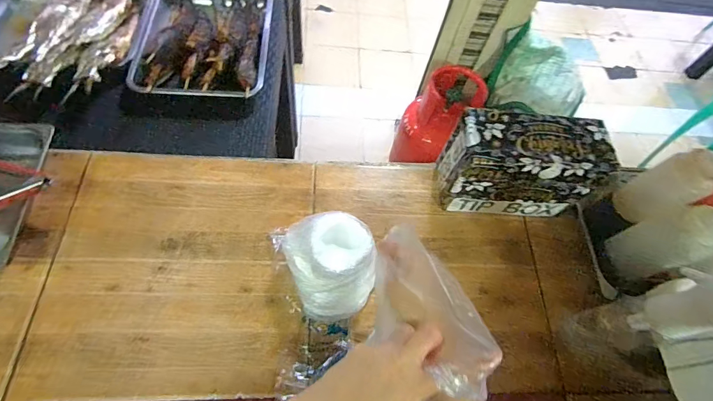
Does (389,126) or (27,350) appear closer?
(27,350)

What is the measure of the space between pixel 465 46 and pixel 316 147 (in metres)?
0.812

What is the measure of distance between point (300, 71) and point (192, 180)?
1.620 meters

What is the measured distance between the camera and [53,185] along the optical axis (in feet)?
2.062

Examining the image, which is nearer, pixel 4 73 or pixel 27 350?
pixel 27 350

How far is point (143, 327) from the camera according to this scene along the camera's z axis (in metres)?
0.559

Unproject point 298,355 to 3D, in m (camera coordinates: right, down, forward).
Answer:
(-0.087, 0.234, 0.562)

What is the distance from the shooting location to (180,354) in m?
0.551

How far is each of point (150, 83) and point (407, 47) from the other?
1855 millimetres

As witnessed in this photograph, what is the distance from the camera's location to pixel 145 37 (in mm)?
909

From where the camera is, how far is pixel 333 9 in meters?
2.454

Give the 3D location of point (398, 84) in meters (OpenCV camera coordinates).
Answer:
(0.237, -0.656, 2.118)

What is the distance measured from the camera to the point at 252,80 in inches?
33.97

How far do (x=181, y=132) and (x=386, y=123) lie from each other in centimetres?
125.0

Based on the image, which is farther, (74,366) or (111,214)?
(111,214)

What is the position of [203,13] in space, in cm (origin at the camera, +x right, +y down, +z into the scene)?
(-41.8, -50.8, 101.8)

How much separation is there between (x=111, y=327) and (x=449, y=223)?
58.4cm

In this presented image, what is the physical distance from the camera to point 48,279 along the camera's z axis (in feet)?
1.882

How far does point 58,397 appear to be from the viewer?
51.3cm

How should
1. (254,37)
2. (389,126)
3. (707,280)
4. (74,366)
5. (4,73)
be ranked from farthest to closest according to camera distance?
(389,126)
(254,37)
(4,73)
(74,366)
(707,280)

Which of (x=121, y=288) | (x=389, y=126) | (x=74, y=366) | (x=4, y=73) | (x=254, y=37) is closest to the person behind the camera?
(x=74, y=366)

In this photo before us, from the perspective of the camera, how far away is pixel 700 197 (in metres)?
0.559

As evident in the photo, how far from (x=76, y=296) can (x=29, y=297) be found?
0.063 meters
